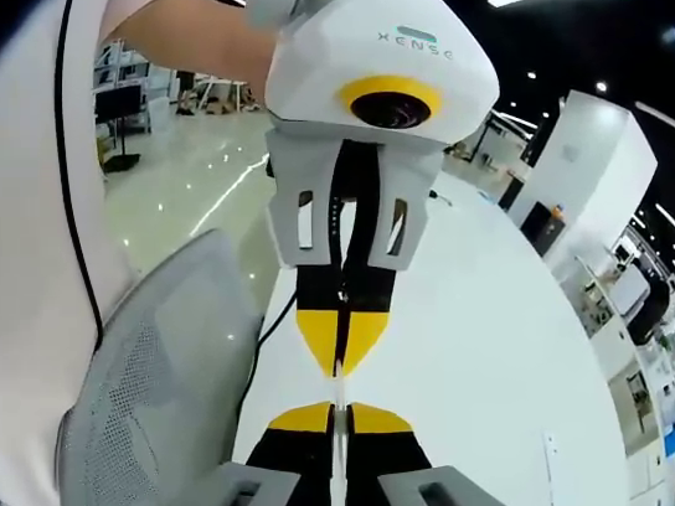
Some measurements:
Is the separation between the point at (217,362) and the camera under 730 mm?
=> yep
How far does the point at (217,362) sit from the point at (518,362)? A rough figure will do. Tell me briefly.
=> The distance is about 607 mm.
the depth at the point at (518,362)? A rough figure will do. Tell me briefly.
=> Somewhere near 459 mm.
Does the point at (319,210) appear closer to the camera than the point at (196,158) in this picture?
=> yep
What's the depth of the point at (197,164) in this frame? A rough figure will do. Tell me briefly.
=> 2810 mm or so.
